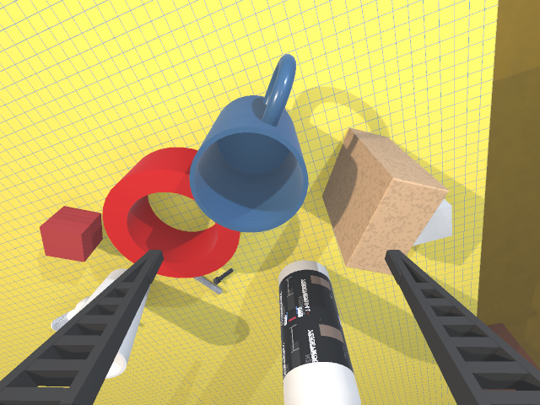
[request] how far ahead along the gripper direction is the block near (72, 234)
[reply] 100 mm along the approach axis.
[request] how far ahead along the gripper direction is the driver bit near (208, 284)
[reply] 133 mm along the approach axis.
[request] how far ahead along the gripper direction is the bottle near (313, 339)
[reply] 43 mm along the approach axis.
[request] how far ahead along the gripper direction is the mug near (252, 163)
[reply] 133 mm along the approach axis.
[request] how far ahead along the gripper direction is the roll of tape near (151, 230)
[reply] 115 mm along the approach axis.
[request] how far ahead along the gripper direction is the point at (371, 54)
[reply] 138 mm along the approach axis.
